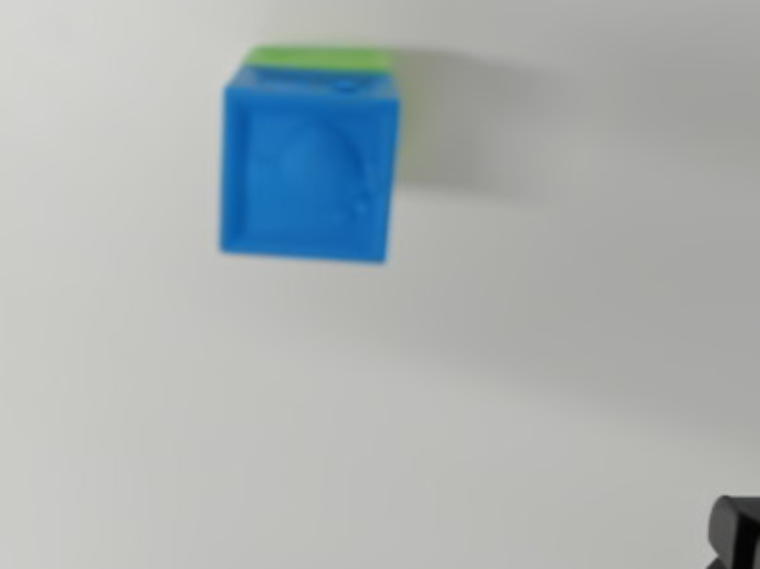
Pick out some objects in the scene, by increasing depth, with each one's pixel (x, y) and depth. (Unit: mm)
- blue block: [308, 169], 313 mm
- green block: [356, 60], 369 mm

